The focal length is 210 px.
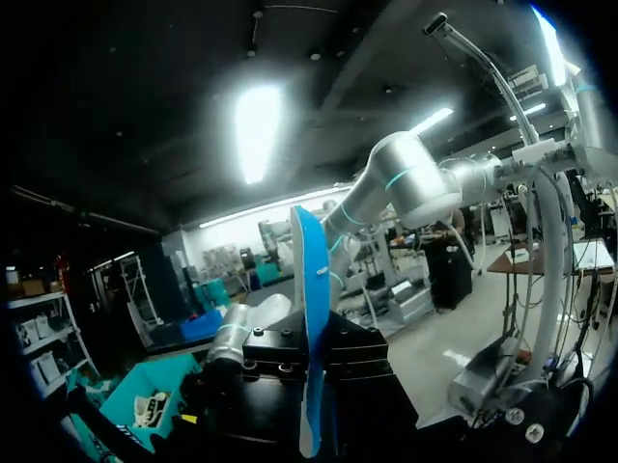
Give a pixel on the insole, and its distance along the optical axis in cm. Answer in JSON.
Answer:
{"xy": [311, 290], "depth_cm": 9.6}

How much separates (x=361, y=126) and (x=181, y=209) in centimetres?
531.5

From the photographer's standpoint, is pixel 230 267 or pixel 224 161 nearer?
pixel 224 161

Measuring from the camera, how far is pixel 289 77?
2.140m

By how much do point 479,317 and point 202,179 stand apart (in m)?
5.317

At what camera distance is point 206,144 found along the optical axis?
114.57 inches

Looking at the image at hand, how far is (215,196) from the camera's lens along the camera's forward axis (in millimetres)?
5222

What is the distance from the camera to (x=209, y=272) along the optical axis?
16.476ft

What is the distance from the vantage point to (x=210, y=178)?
13.709 feet

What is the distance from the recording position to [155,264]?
1.414 meters

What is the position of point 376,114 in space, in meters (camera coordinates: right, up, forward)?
(1.286, 2.598, 3.592)

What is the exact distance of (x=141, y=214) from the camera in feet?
12.542

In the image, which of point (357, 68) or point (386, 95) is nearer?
point (357, 68)

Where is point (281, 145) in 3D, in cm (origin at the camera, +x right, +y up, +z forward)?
(-69.9, 193.2, 391.8)

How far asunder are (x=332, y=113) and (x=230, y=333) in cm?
385.4

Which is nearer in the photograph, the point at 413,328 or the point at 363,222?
the point at 363,222

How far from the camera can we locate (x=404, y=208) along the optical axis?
34.6 cm

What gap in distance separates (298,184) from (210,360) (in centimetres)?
567.5
